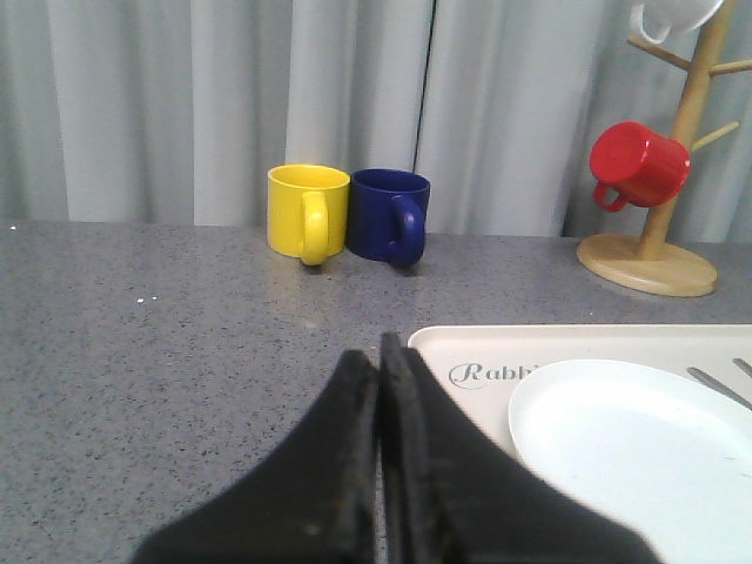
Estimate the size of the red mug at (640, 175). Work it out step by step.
Real size ≈ 8.4 cm
Opposite edges: (635, 122), (644, 205)
Size in the image = √((644 - 635)² + (205 - 122)²) = 83 px
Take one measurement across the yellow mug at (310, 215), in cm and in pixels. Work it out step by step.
Real size ≈ 8.3 cm
Opposite edges: (268, 215), (346, 215)
Size in the image = 346 - 268 = 78 px
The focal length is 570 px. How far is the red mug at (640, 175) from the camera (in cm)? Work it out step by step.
Distance from the camera = focal length · real size / size in the image = 570 · 8.4 / 83 = 57.7 cm
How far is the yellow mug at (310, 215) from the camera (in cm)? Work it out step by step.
Distance from the camera = focal length · real size / size in the image = 570 · 8.3 / 78 = 60.7 cm
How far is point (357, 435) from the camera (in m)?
0.082
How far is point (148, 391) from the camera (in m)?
0.392
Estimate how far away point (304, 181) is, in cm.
65.2
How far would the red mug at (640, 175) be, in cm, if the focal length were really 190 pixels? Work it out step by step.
Distance from the camera = focal length · real size / size in the image = 190 · 8.4 / 83 = 19.2 cm
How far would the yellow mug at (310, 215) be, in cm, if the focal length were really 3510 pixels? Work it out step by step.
Distance from the camera = focal length · real size / size in the image = 3510 · 8.3 / 78 = 373.5 cm
